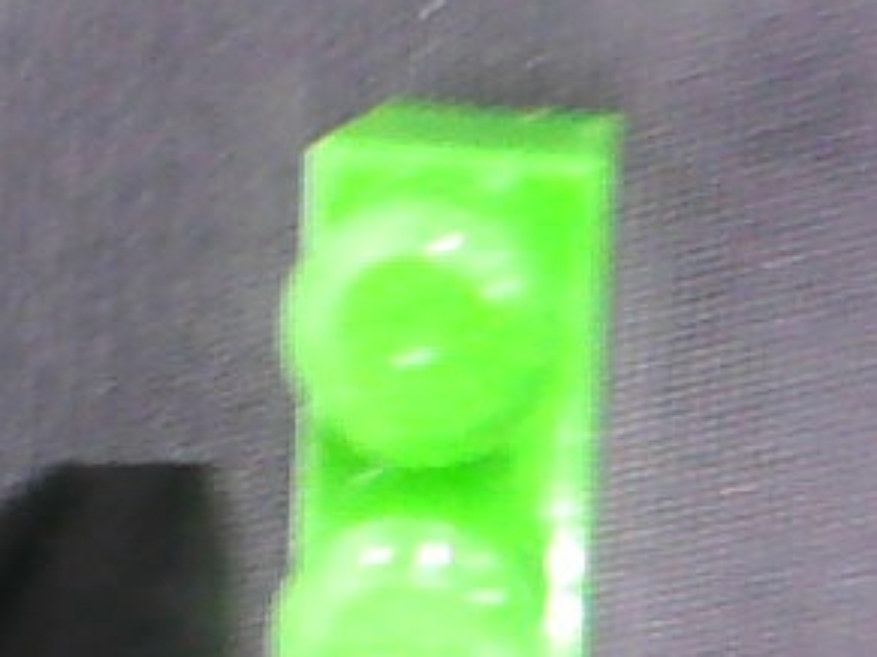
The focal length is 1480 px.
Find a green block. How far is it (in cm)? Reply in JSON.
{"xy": [441, 320], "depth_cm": 14.7}
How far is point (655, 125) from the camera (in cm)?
19.1
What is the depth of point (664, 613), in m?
0.201
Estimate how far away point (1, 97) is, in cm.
19.9
